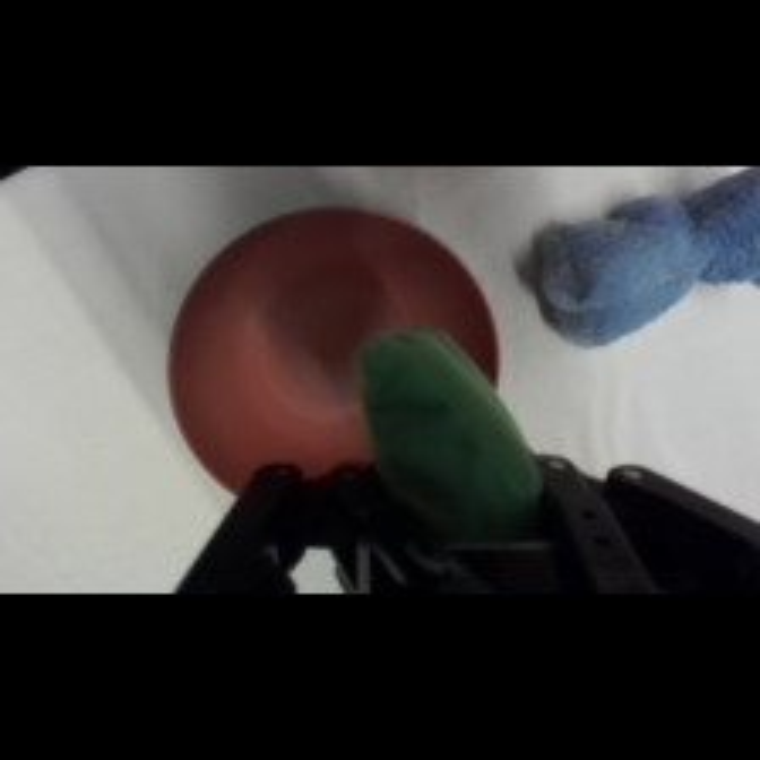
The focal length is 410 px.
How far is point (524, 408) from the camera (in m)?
0.31
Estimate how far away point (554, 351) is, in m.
0.30
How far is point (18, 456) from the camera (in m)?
0.27
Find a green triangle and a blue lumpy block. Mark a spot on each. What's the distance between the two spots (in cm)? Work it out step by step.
Green triangle: at (449, 432), depth ≈ 11.4 cm
Blue lumpy block: at (636, 273), depth ≈ 23.1 cm
Gap in the image plane ≈ 14.6 cm
Depth gap = 23.1 − 11.4 = 11.7 cm
Distance = √(gap in the image plane² + depth gap²) = √(14.6² + 11.7²) = 18.7 cm
